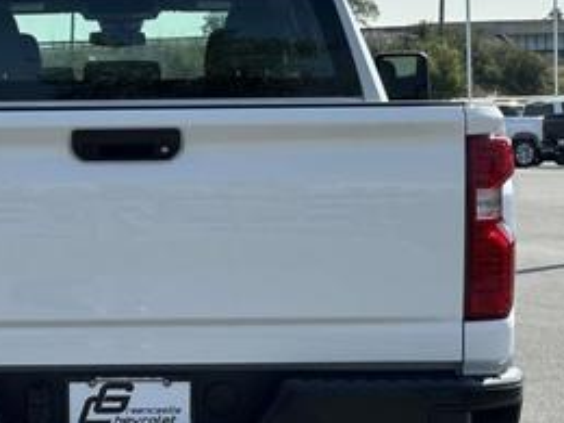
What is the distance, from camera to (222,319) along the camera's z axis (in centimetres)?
437

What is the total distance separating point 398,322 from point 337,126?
54 cm

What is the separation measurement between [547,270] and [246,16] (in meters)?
10.8

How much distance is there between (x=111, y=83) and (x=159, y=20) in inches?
11.6

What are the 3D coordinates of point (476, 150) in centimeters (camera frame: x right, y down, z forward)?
(51, -16, 443)

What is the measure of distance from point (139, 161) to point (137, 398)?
628 mm

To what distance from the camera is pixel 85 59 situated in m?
6.20

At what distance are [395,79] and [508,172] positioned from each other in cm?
304

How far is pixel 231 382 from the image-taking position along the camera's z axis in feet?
14.6

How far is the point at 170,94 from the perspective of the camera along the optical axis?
6.30m

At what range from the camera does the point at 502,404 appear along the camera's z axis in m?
4.48

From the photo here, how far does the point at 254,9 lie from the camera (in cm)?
624

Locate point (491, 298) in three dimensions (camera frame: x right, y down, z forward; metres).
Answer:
(0.55, 0.23, 4.46)

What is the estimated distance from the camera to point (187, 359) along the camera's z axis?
4384mm

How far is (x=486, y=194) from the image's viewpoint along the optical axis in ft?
14.6

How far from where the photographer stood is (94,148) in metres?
4.34

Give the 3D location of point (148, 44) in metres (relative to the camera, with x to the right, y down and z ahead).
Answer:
(-0.50, -0.63, 6.28)

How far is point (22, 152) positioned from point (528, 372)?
6.54m
